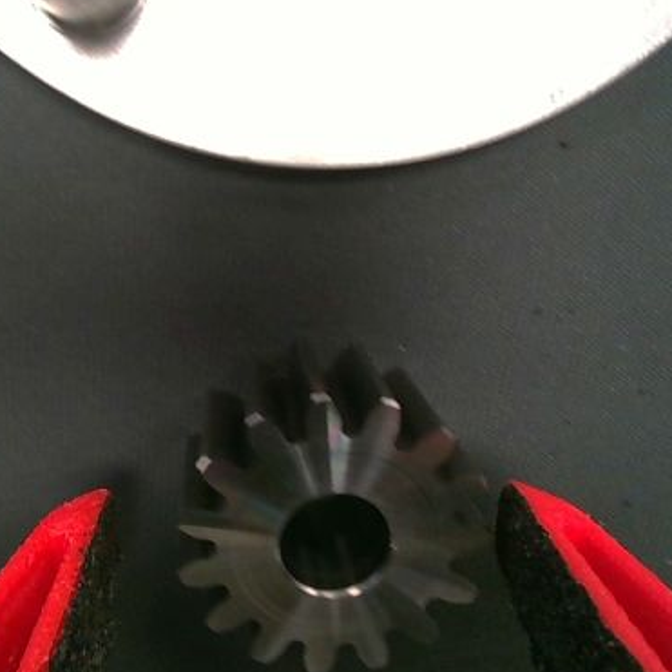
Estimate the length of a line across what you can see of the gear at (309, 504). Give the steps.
Real span: about 3.9 cm
Edge pixels: (191, 475), (478, 547)
Span in the image = sqrt((478 - 191)^2 + (547 - 475)^2) = 296 px
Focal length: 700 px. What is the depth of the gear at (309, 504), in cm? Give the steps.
Depth = focal length * real span / span in the image = 700 * 3.9 / 296 = 9.2 cm
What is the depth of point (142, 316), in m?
0.109
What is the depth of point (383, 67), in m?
0.092
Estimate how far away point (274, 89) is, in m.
0.092
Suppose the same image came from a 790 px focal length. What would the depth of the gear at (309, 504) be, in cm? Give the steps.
Depth = focal length * real span / span in the image = 790 * 3.9 / 296 = 10.4 cm
